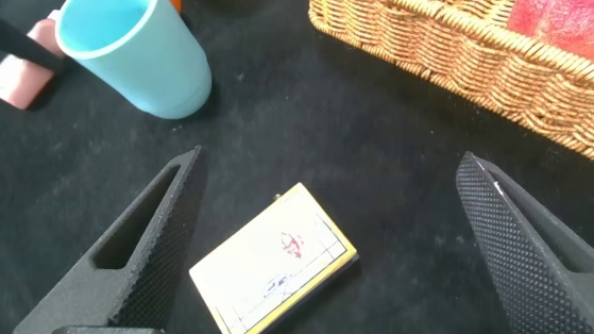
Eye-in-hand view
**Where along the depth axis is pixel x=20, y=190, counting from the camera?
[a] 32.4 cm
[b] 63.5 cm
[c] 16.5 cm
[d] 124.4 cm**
a

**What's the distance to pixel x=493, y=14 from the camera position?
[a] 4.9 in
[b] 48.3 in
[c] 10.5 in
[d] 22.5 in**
c

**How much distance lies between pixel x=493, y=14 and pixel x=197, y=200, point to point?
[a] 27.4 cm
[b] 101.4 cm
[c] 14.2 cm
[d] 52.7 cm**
a

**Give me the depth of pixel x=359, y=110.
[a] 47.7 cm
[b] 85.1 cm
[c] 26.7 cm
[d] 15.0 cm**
c

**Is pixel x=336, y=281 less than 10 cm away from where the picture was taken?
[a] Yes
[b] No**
b

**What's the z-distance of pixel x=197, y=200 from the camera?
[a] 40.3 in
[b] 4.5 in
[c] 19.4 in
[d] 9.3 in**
b

